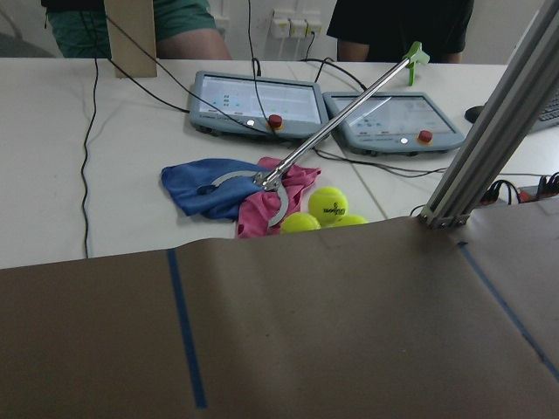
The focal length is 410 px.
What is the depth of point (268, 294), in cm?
47.6
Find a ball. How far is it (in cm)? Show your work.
Pixel: (327, 201)
Opposite edges: (318, 189), (336, 219)
Apparent size = √((336 - 318)² + (219 - 189)²) = 35 px
Actual size ≈ 6.2 cm
Distance = focal length × actual size / apparent size = 410 × 6.2 / 35 = 72.6 cm
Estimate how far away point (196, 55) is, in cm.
115.1
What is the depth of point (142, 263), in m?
0.479
